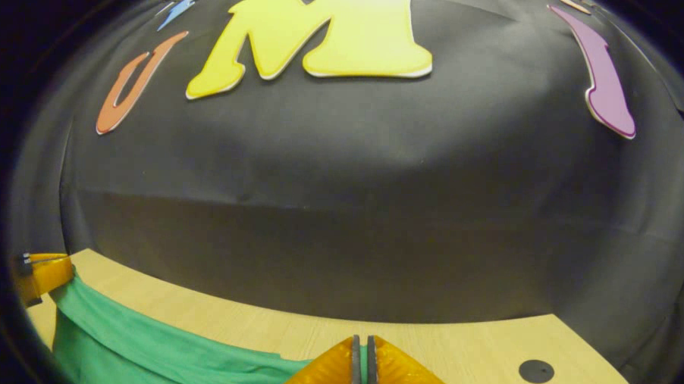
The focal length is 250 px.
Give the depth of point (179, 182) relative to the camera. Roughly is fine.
0.28 m
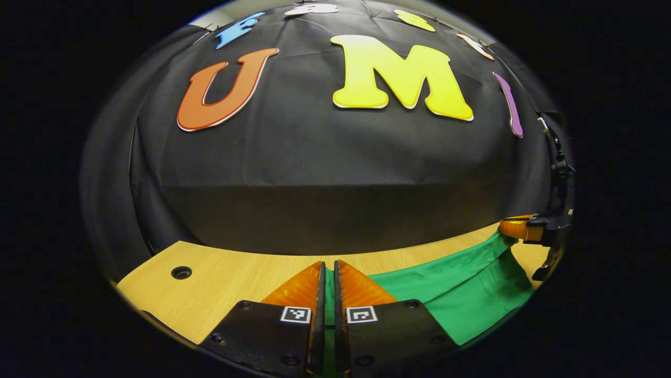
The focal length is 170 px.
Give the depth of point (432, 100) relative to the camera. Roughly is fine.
0.26 m
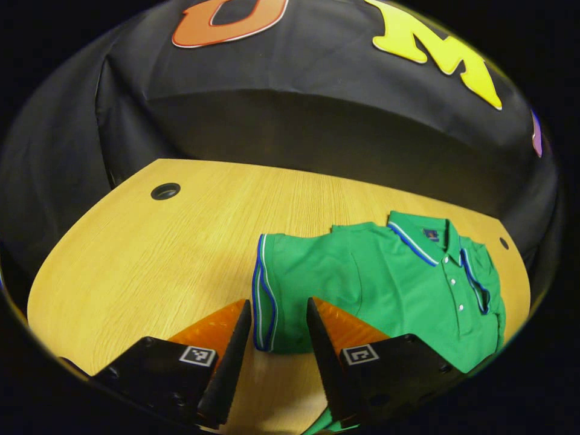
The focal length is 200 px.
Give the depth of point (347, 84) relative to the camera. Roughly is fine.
0.23 m
